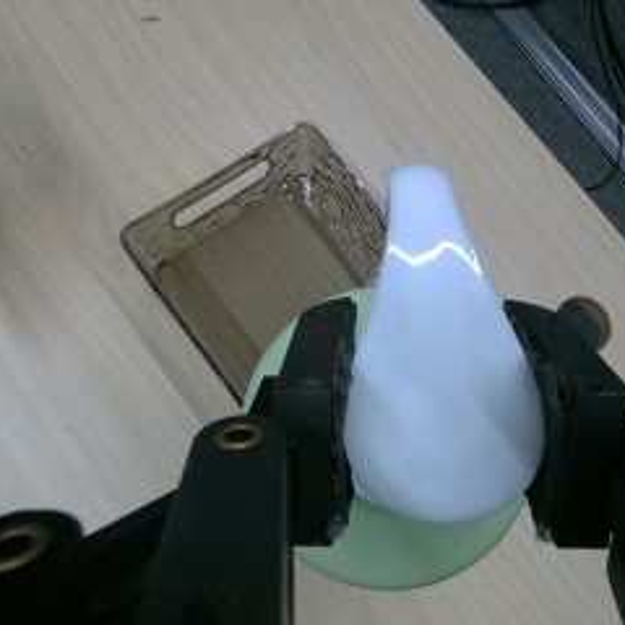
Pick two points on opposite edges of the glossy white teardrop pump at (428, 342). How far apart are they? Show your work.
Physical size: about 2.6 cm
Endpoints: (362, 334), (522, 355)
Size in pixels = sqrt((522 - 362)^2 + (355 - 334)^2) = 161 px
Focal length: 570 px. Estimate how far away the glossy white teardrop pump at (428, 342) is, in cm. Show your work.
Distance from the camera = focal length * physical size / size in pixels = 570 * 2.6 / 161 = 9.2 cm
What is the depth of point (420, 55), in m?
0.523
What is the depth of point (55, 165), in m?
0.454
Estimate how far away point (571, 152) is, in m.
1.267
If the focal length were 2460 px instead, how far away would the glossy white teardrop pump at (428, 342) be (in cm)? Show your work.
Distance from the camera = focal length * physical size / size in pixels = 2460 * 2.6 / 161 = 39.7 cm
